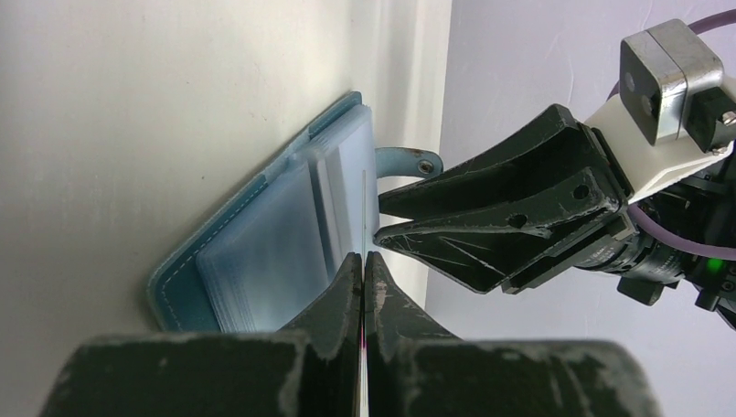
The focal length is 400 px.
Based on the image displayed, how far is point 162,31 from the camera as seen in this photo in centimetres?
9.9

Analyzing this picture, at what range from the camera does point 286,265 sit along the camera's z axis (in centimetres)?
15.1

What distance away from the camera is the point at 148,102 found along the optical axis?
0.321 ft

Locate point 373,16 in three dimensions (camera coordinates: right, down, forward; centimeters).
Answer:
(0.3, -11.7, 24.0)

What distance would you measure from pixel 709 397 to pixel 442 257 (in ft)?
1.849

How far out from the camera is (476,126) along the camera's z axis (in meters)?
0.586

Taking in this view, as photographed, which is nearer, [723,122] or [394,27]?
[723,122]

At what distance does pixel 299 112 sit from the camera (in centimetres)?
16.9

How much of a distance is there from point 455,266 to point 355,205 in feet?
0.273

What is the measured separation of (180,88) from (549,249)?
0.623 ft

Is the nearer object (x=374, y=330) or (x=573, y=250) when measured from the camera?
(x=374, y=330)

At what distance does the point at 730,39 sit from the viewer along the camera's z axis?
481 mm

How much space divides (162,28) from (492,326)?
61.1 cm

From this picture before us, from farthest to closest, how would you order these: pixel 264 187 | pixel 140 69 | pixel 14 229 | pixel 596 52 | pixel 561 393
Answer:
pixel 596 52 > pixel 264 187 > pixel 140 69 > pixel 14 229 > pixel 561 393

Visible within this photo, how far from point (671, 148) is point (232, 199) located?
7.76 inches

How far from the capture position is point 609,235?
198mm

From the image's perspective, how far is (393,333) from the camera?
0.076 metres

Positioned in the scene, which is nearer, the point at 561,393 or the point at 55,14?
the point at 561,393

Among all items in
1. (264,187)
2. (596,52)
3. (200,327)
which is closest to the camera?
(200,327)

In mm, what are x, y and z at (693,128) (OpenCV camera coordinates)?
(145, -36, 174)

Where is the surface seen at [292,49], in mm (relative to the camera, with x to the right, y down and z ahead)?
(-30, -63, 158)

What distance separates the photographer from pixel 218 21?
0.118 m

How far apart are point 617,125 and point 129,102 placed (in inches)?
8.87
